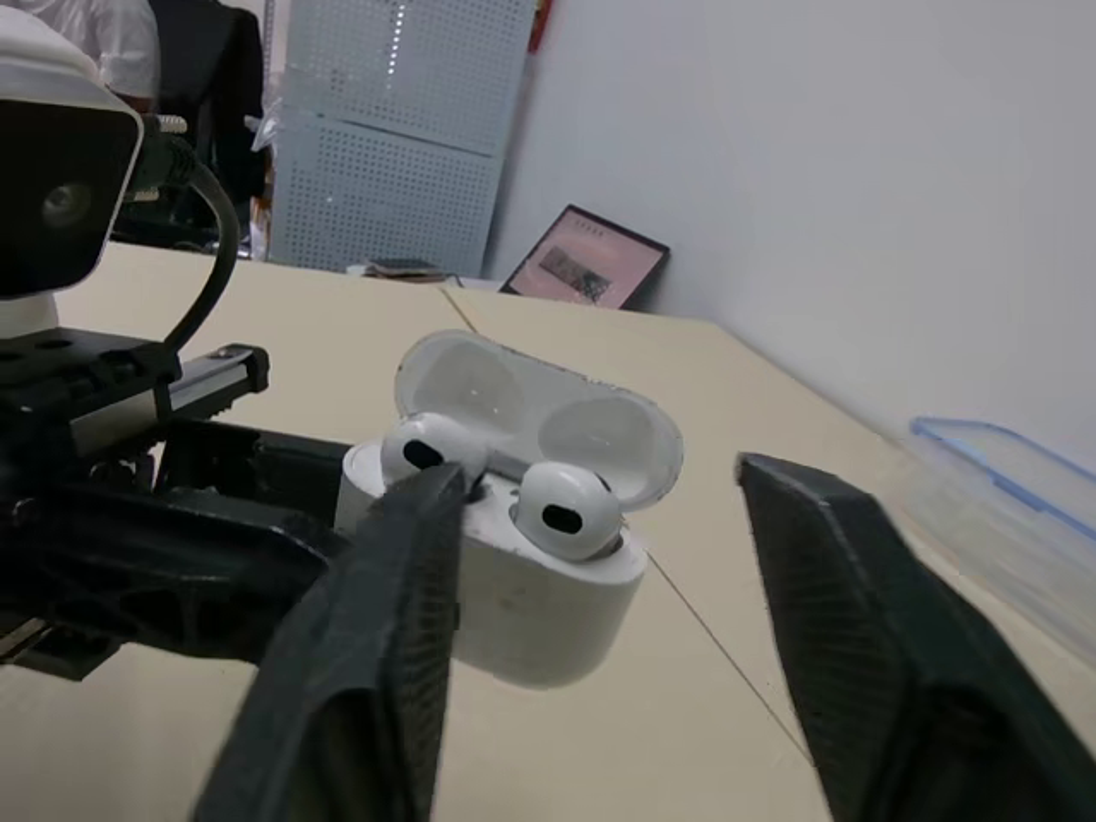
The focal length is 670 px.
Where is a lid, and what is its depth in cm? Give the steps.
Position in the image: (538, 411)
Endpoints: (399, 371), (677, 475)
Apparent size = sqrt((677 - 399)**2 + (475 - 371)**2) = 297 px
Physical size ~ 5.1 cm
Distance = focal length * physical size / apparent size = 670 * 5.1 / 297 = 11.5 cm
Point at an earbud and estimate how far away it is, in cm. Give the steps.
Position in the image: (565, 512)
Endpoints: (518, 500), (620, 525)
Apparent size = sqrt((620 - 518)**2 + (525 - 500)**2) = 105 px
Physical size ~ 1.6 cm
Distance = focal length * physical size / apparent size = 670 * 1.6 / 105 = 10.2 cm
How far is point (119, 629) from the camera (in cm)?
10.1
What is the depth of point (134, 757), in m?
0.206
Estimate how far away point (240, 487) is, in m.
0.141
